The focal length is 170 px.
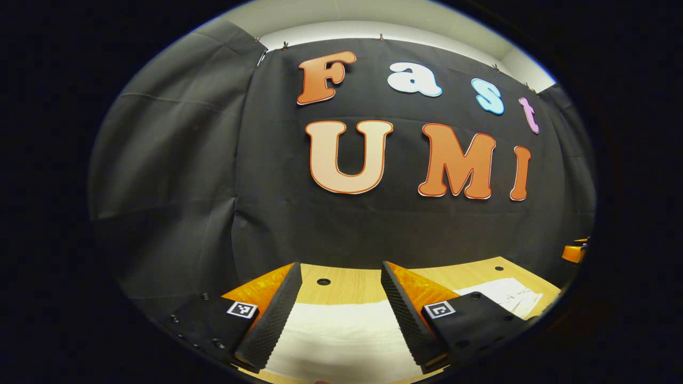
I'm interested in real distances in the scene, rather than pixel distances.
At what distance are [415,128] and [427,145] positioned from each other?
9.1 centimetres

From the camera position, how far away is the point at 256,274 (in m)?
0.653

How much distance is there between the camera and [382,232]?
0.650 metres

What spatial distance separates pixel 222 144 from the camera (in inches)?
22.28

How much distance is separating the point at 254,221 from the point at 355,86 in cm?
78.3

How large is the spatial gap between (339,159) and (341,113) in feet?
0.707

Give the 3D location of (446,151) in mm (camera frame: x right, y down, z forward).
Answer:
(413, -199, 558)

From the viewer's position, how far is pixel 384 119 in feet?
1.923

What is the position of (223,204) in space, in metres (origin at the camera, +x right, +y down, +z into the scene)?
(-0.491, 0.036, 0.590)

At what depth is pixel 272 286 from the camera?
0.332ft

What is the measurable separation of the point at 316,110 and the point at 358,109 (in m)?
0.174

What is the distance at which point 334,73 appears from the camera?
571mm

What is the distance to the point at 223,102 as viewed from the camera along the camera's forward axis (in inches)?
20.01

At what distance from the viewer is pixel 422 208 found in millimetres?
619

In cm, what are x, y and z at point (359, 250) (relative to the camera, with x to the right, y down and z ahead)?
(7.8, 25.8, 67.3)

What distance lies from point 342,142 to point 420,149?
304 millimetres

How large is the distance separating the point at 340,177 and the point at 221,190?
1.630 feet

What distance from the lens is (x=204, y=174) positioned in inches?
19.91
